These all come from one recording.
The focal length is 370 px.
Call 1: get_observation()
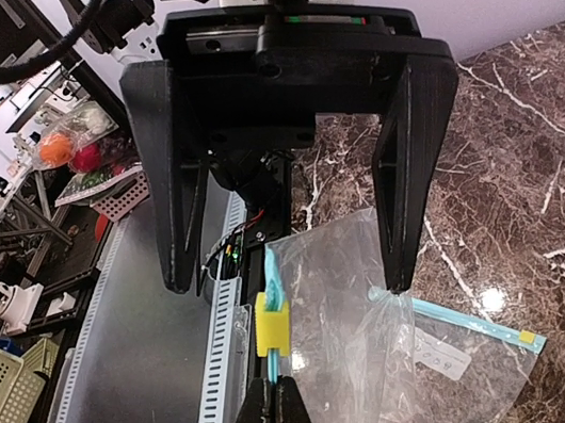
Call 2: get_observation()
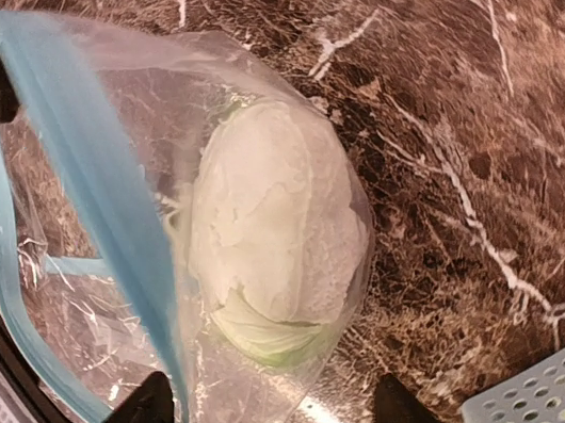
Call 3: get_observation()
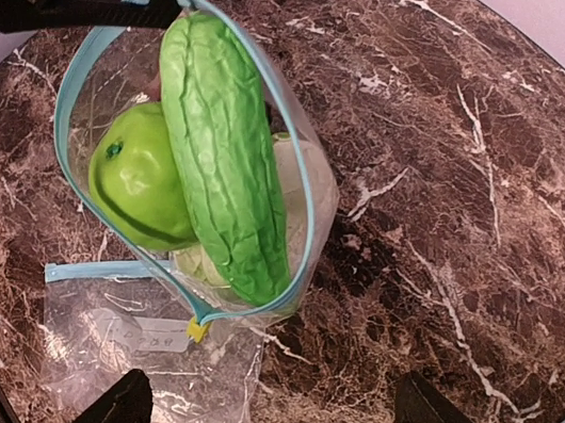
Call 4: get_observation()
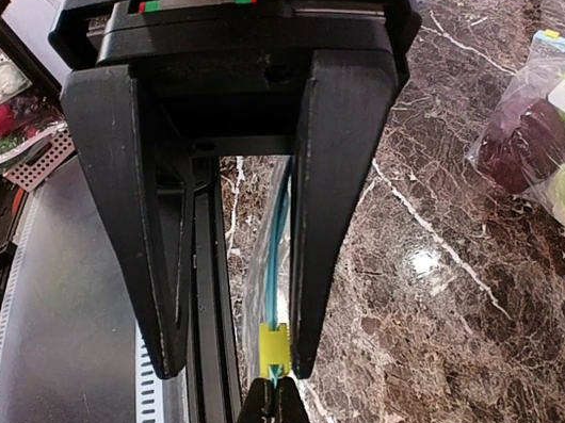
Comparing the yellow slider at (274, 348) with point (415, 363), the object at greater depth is point (415, 363).
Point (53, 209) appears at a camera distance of 63.1 cm.
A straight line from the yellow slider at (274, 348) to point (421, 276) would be 24.5 cm long.
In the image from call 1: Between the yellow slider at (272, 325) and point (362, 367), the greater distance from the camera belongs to point (362, 367).
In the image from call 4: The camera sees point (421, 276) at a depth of 30.4 cm.
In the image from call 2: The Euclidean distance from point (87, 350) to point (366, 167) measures 25.3 cm.
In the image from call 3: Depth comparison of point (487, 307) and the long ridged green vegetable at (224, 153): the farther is point (487, 307).
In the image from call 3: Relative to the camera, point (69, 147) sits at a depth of 14.8 cm.
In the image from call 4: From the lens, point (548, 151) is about 22.5 cm away.
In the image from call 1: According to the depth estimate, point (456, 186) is 42.5 cm from the camera.
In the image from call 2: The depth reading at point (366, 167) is 21.9 cm.
